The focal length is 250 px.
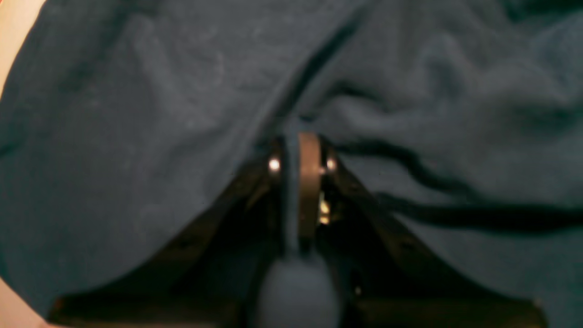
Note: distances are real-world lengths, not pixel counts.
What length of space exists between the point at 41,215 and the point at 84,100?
66 mm

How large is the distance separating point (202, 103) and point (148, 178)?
0.049 meters

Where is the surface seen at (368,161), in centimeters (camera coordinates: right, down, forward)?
(3.6, -0.2, 12.4)

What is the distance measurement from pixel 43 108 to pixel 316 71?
153 millimetres

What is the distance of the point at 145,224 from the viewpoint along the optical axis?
0.128 m

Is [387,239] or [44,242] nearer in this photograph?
[387,239]

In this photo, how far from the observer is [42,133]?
0.443 feet

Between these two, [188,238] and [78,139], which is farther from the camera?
[78,139]

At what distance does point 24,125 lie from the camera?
135mm

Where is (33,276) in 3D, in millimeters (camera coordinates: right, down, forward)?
(-139, 58, 127)

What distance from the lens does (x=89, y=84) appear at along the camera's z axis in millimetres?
139

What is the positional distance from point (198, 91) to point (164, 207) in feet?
0.208

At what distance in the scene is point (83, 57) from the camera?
0.137m

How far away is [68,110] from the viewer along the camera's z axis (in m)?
0.138

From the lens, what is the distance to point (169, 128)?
130 millimetres

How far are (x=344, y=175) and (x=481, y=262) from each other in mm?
88

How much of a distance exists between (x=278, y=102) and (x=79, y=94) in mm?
116

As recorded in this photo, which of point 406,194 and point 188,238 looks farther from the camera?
point 406,194

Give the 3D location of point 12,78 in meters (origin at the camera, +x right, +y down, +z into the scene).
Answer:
(-0.162, -0.051, 0.137)

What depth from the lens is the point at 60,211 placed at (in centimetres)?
13.0

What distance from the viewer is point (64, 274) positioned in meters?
0.127
